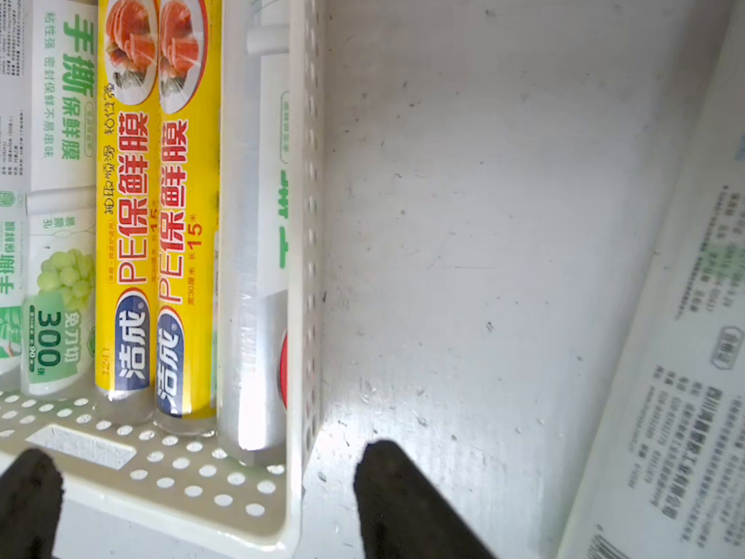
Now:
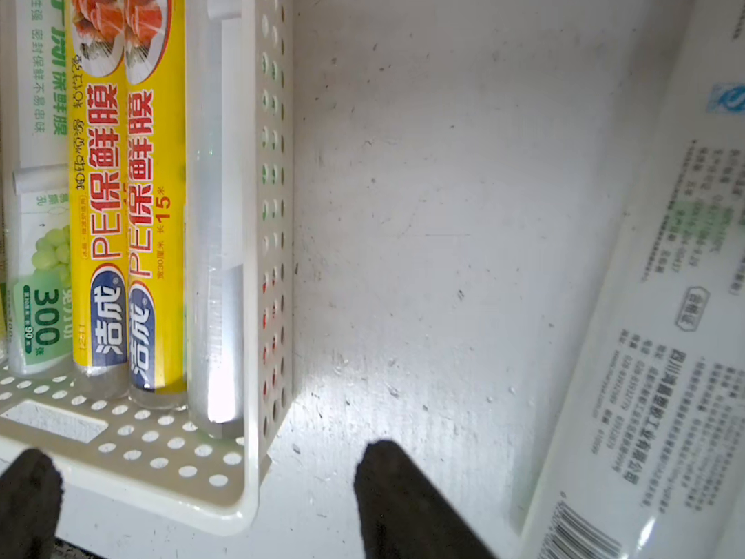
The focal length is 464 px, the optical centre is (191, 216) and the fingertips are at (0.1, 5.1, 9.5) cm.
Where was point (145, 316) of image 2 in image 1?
[174, 342]
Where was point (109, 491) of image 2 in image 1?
[144, 519]
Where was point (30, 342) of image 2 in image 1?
[33, 362]
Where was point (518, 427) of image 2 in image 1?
[548, 458]
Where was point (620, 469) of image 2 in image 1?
[658, 504]
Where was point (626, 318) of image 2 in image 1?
[661, 354]
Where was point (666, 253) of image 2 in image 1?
[699, 293]
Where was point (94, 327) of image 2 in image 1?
[118, 351]
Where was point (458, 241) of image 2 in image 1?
[487, 274]
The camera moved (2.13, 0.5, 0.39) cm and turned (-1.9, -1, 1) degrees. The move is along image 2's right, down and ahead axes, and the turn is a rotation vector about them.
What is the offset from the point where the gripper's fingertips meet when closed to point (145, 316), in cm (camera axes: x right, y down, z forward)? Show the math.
Match in image 1: (174, 342)
Lens distortion: small
Without the rotation = (174, 342) rotated by (1.9, 1, -1) degrees = (184, 326)
Shift in x = 184 - 145 = 39 px
Pixels from centre = 184 - 191 = -7 px
Depth = (focal length * move right - pixels from centre * move ahead) / shift = (464 * 2.13 - (-7) * 0.39) / 39 = (988.32 - (-2.73)) / 39 = 991.05 / 39 = 25.4 cm
Right of the camera ≈ -2.5 cm
Down from the camera ≈ 5.1 cm
From the fingertips = (right, down, depth) - fingertips = (-2.5, 5.1, 25.4) - (0.1, 5.1, 9.5) = (-2.6, 0.0, 15.9) cm
Would closing now pinch that exact spot? no
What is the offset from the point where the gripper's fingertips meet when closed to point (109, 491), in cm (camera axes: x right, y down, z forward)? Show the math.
Match in image 1: (144, 519)
Lens distortion: small
Without the rotation = (144, 519) rotated by (1.9, 1, -1) degrees = (158, 498)
Shift in x = 158 - 109 = 49 px
Pixels from centre = 158 - 191 = -33 px
Depth = (focal length * move right - pixels from centre * move ahead) / shift = (464 * 2.13 - (-33) * 0.39) / 49 = (988.32 - (-12.87)) / 49 = 1001.19 / 49 = 20.4 cm
Right of the camera ≈ -3.6 cm
Down from the camera ≈ 11.3 cm
From the fingertips = (right, down, depth) - fingertips = (-3.6, 11.3, 20.4) - (0.1, 5.1, 9.5) = (-3.7, 6.2, 10.9) cm
Would closing now pinch that exact spot? no
